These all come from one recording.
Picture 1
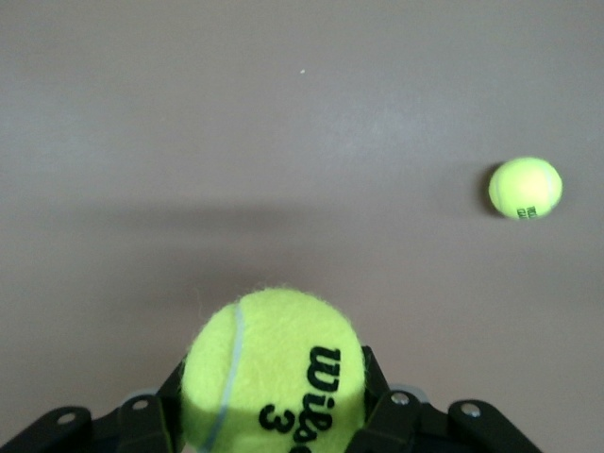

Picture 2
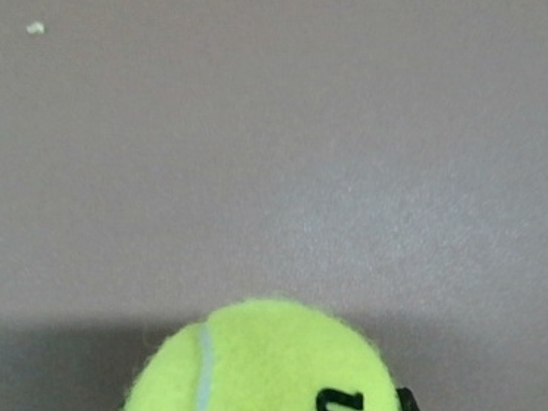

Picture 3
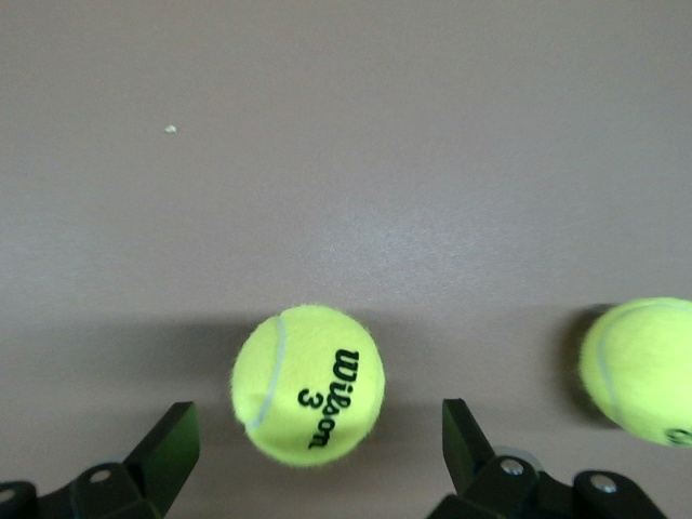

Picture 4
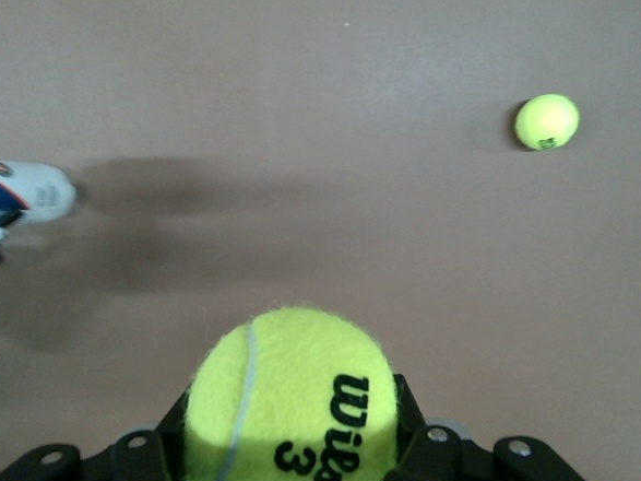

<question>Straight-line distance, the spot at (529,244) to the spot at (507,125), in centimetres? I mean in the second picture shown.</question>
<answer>3.9</answer>
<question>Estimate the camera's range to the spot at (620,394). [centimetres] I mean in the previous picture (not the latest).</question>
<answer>18.3</answer>
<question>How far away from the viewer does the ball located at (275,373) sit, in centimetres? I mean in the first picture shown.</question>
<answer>11.1</answer>
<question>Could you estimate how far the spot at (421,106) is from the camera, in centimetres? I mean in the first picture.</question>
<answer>41.2</answer>
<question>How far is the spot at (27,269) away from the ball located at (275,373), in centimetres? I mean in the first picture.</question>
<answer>47.6</answer>
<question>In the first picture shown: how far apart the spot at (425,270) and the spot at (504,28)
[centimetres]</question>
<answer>28.3</answer>
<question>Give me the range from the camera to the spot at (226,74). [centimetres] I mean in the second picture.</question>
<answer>18.8</answer>
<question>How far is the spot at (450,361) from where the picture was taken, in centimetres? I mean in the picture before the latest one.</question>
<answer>22.1</answer>
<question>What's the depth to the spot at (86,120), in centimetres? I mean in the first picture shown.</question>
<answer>42.0</answer>
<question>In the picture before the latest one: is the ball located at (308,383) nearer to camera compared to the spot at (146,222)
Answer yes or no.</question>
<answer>Yes.</answer>
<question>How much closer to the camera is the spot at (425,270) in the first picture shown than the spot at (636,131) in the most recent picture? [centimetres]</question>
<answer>10.0</answer>
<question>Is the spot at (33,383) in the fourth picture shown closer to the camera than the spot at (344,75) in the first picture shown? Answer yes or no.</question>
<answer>No.</answer>
